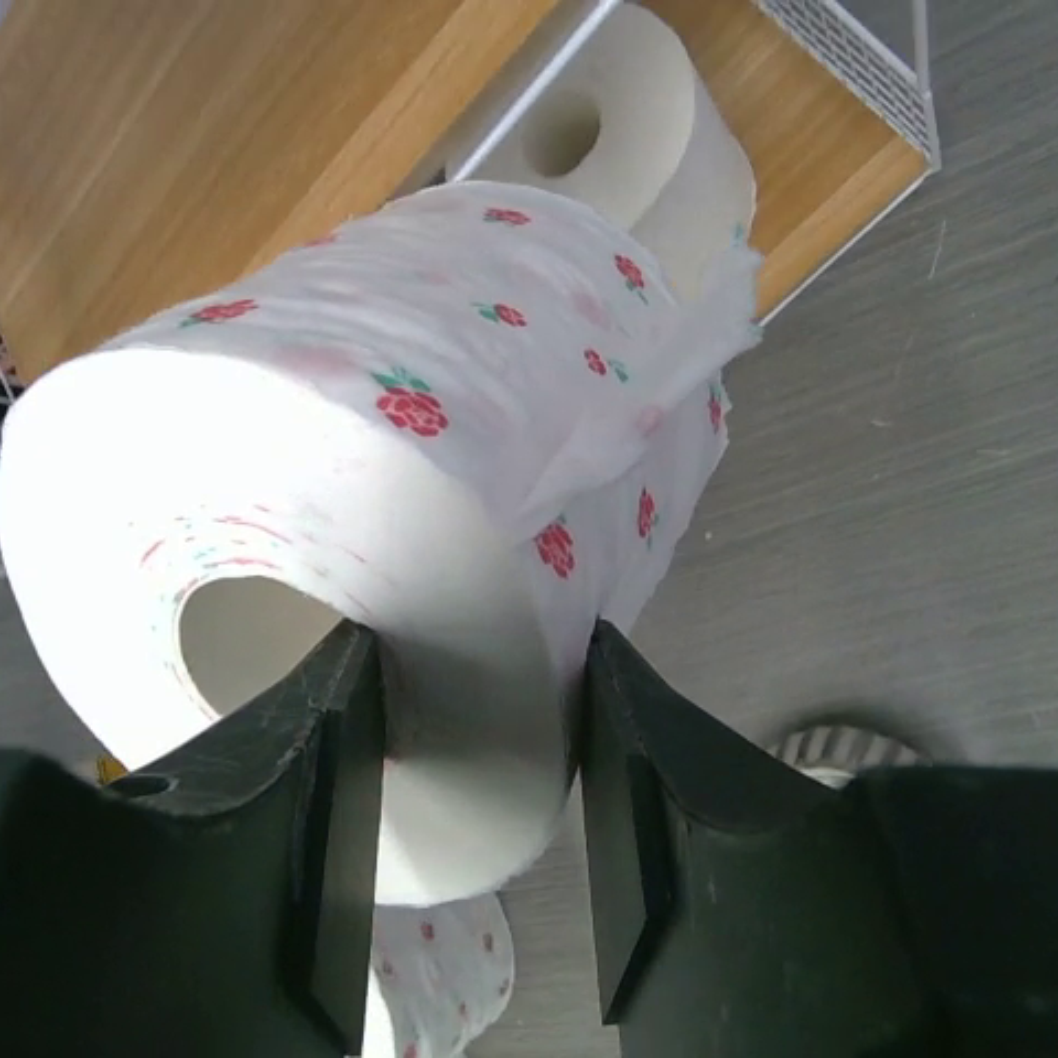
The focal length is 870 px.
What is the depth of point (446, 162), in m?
0.225
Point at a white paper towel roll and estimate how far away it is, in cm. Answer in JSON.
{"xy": [435, 430], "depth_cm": 11.4}
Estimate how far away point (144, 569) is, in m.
0.136
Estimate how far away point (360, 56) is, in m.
0.230
